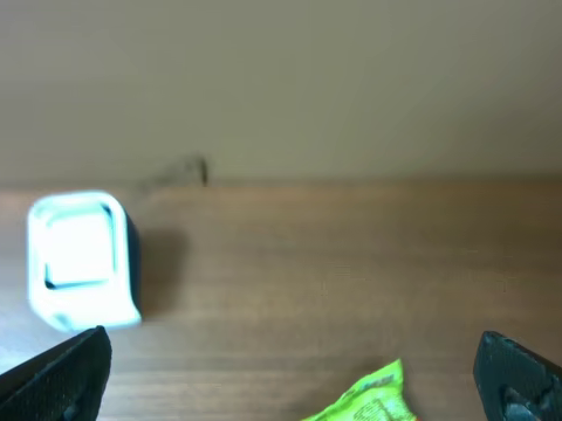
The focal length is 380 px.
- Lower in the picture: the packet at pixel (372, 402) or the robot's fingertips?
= the packet at pixel (372, 402)
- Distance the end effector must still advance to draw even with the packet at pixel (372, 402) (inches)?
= 6.8
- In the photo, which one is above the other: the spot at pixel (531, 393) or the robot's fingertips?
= the robot's fingertips
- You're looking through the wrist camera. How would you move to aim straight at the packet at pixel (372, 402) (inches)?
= right by 2.9 / down by 9.3
